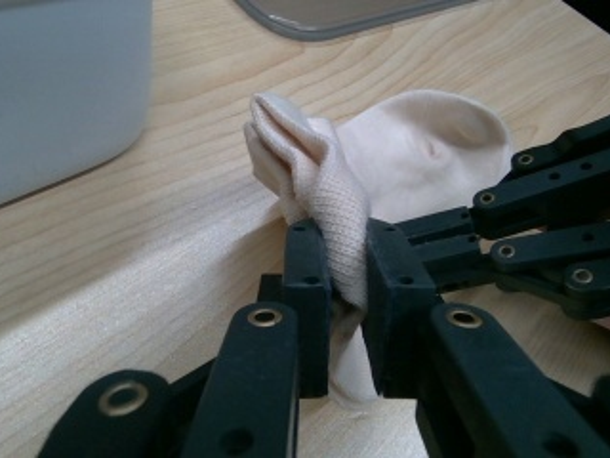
- Which object, the spot at <563, 48> or the pale cream knitted sock at <401, 151>, has more distance to the camera?
- The spot at <563, 48>.
- Which object, the spot at <162, 361> or the spot at <549, 413>, has more distance to the camera?
- The spot at <162, 361>.
- Which object, the spot at <353, 100> or the spot at <48, 369>, has more distance to the camera?
- The spot at <353, 100>.
- Which object, the spot at <584, 411> or the spot at <16, 390>, has more distance to the camera?
- The spot at <16, 390>.
- Roughly how far is the pale cream knitted sock at <401, 151> from the spot at <584, 411> in the actual scene (inches)? Roughly is fine.
- 6 inches.
